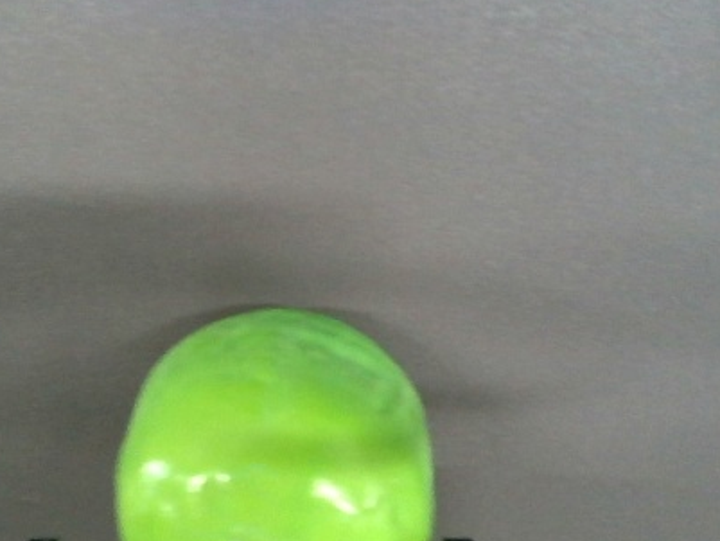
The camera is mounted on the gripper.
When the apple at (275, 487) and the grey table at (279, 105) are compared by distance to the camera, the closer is the apple.
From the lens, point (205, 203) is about 17cm away.
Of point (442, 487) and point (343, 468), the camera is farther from point (442, 487).
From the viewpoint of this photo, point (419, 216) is 17cm away.
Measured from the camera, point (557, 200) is 17cm away.
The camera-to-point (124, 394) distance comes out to 18cm.
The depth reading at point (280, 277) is 17cm.
